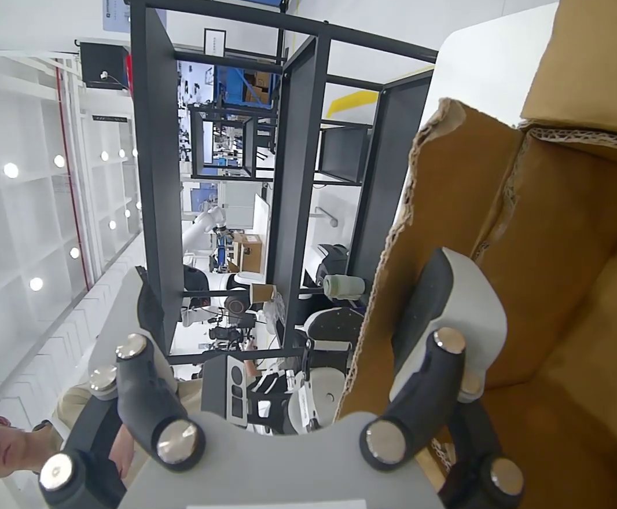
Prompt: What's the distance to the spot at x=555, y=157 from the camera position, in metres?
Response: Maybe 0.153 m.

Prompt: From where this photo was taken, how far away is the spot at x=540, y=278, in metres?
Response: About 0.203 m from the camera.

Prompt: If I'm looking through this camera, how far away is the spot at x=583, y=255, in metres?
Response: It's roughly 0.204 m from the lens.

